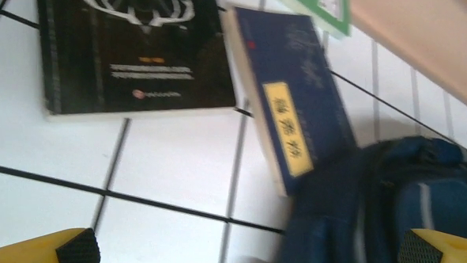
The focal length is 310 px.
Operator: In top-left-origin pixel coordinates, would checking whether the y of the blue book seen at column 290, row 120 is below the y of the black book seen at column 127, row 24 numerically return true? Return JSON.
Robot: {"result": "no"}
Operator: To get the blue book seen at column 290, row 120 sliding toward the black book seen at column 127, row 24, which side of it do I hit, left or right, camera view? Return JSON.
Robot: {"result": "right"}
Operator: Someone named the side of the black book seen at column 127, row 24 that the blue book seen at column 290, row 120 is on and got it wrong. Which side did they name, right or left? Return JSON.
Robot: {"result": "left"}
